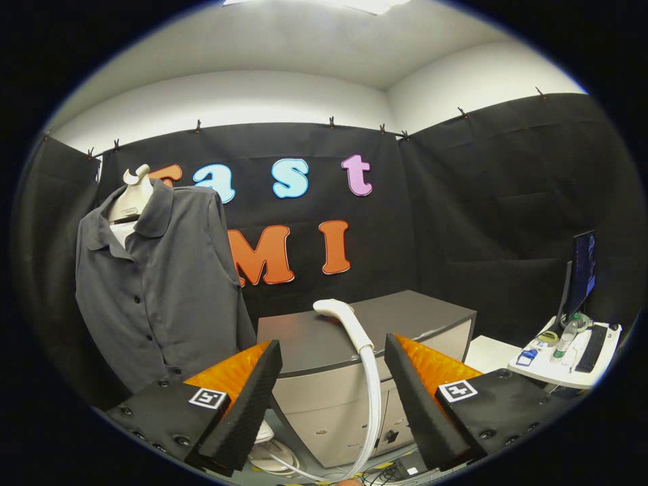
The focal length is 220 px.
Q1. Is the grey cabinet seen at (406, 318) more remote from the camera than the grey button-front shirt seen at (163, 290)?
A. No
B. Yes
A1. B. Yes

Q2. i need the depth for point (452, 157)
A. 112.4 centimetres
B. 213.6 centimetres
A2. A. 112.4 centimetres

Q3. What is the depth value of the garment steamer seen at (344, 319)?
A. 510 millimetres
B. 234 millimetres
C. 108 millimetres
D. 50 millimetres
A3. A. 510 millimetres

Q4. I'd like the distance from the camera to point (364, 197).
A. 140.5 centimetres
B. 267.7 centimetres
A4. A. 140.5 centimetres

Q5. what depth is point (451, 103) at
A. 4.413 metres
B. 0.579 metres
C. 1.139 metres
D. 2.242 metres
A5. C. 1.139 metres

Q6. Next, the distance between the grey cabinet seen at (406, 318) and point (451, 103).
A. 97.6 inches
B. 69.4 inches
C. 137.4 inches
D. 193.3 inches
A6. B. 69.4 inches

